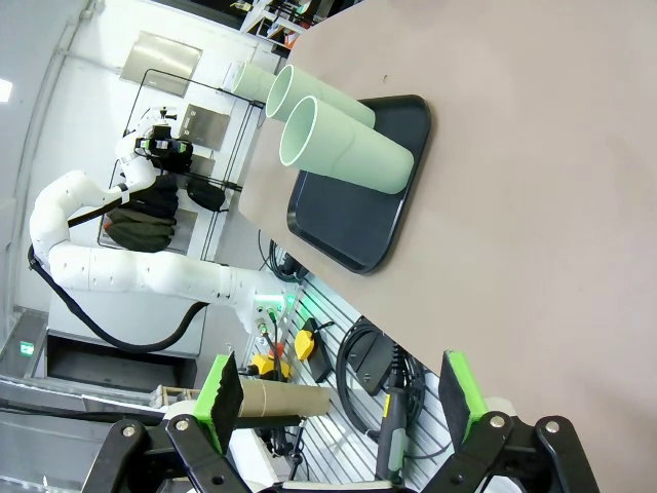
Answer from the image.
Operator: Depth-wise, which is further back, the point at [291, 448] or the point at [194, 229]?
Robot: Comparing the point at [194, 229] and the point at [291, 448], the more distant object is the point at [194, 229].
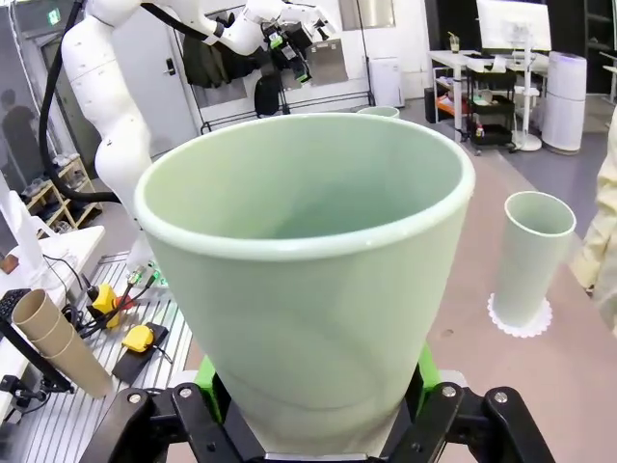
Operator: Depth-wise, which is further back, the point at [439, 214] or the point at [545, 89]?
Robot: Comparing the point at [545, 89] and the point at [439, 214], the more distant object is the point at [545, 89].
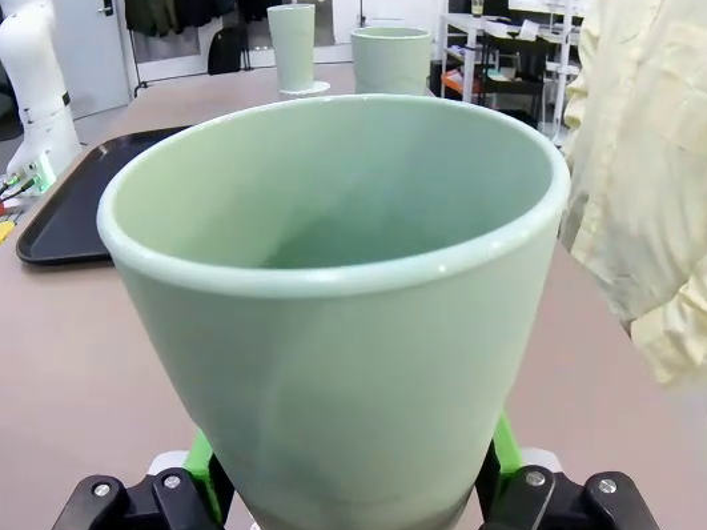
Operator: Depth-wise, which is further back, the point at [438, 354] or the point at [593, 353]?
Robot: Comparing the point at [593, 353] and the point at [438, 354], the more distant object is the point at [593, 353].
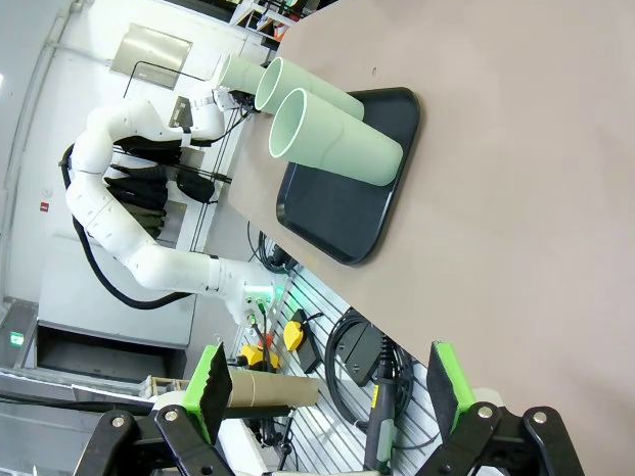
Operator: Depth-wise, which is further back, the point at [233, 239] or the point at [374, 439]?
Robot: Comparing the point at [374, 439] and the point at [233, 239], the more distant object is the point at [233, 239].
